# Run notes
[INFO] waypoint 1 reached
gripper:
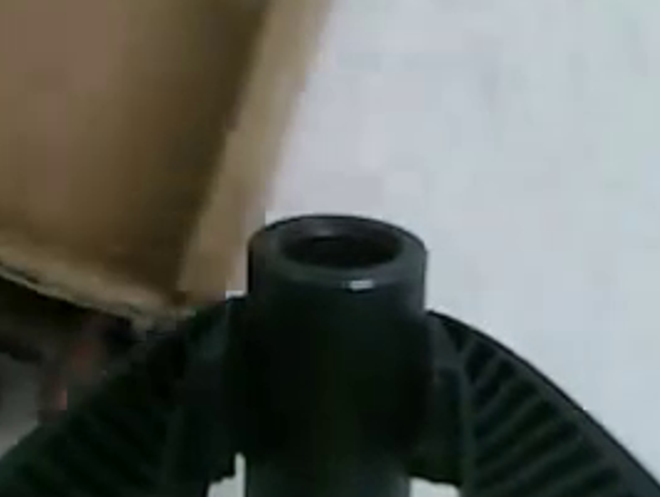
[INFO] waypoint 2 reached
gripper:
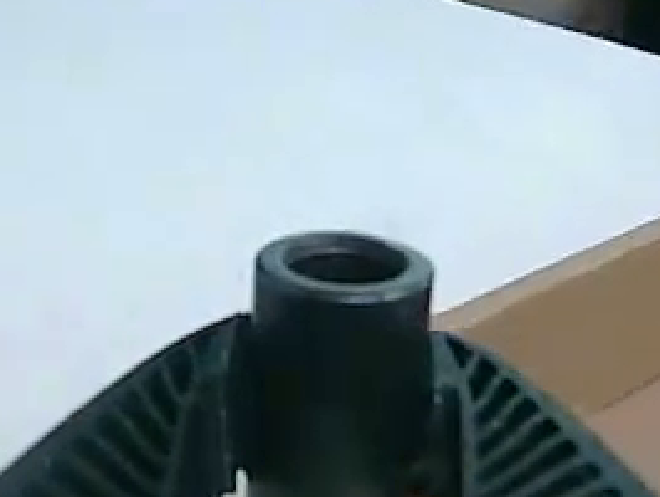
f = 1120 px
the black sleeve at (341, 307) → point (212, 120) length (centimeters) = 27.1
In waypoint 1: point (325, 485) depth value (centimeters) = 12.1
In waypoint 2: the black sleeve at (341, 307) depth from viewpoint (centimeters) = 11.2
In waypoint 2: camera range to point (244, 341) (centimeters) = 12.4
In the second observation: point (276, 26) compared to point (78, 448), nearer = point (78, 448)
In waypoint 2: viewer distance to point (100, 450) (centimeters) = 10.5
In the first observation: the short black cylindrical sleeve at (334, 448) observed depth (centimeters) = 11.9
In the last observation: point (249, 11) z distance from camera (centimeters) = 47.8
